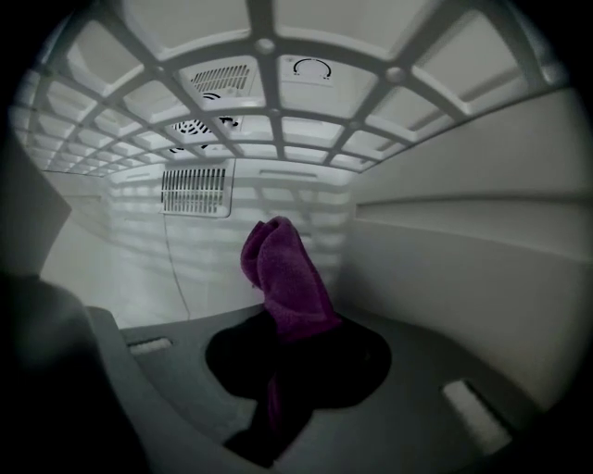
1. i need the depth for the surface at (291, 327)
The depth is 0.074 meters.
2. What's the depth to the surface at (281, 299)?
0.082 meters, roughly.
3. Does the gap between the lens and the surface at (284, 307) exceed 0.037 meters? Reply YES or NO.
YES
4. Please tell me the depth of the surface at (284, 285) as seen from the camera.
0.085 meters from the camera.
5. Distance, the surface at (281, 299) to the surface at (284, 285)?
Just about 0.009 meters.
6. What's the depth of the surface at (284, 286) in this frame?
The depth is 0.085 meters.
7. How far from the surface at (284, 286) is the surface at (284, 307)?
Somewhere around 0.013 meters.
